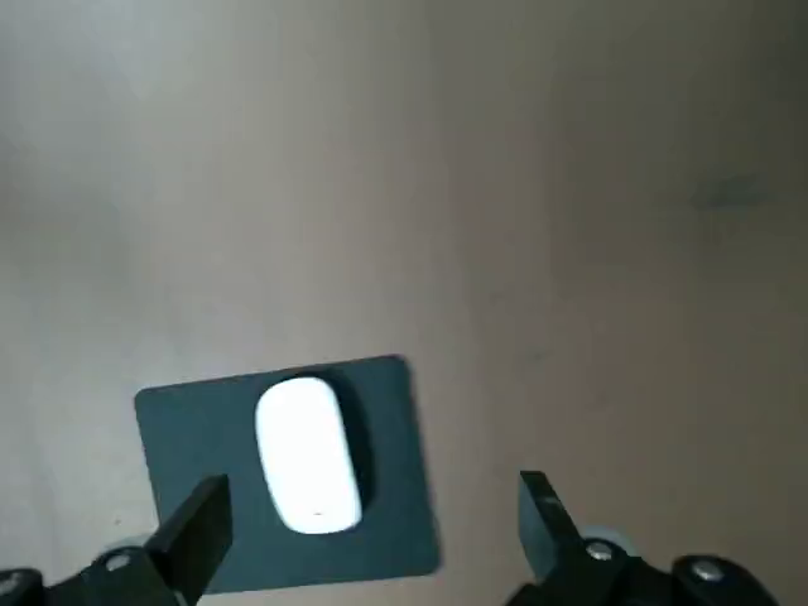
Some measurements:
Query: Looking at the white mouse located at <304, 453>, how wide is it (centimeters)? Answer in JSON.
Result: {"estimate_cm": 6.2}
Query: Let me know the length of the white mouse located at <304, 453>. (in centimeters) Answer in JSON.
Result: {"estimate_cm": 11.1}
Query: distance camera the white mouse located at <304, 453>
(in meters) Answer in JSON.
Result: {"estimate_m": 0.335}
